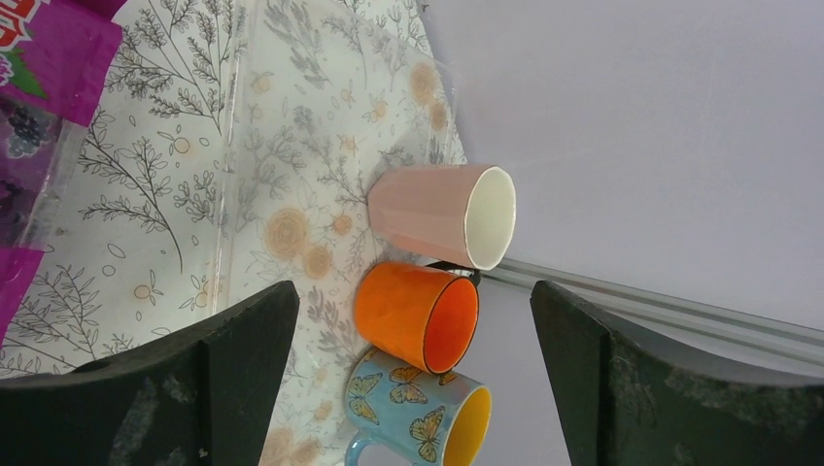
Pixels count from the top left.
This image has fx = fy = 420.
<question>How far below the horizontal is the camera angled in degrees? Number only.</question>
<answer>39</answer>
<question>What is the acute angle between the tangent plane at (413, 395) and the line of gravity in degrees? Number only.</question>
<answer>2</answer>
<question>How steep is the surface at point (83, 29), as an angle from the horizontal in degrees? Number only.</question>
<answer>14</answer>
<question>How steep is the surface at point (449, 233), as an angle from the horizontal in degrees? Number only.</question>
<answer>87</answer>
